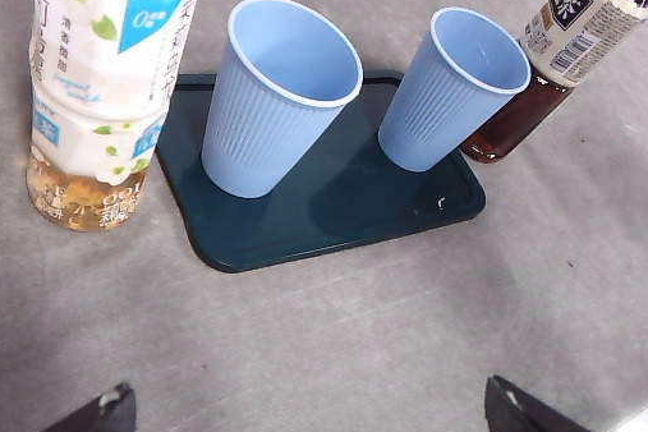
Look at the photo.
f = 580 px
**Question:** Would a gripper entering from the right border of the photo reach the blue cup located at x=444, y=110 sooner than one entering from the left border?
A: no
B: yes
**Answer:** B

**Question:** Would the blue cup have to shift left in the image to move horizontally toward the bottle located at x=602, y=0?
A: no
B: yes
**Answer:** A

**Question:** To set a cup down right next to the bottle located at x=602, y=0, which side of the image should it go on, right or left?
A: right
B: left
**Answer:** A

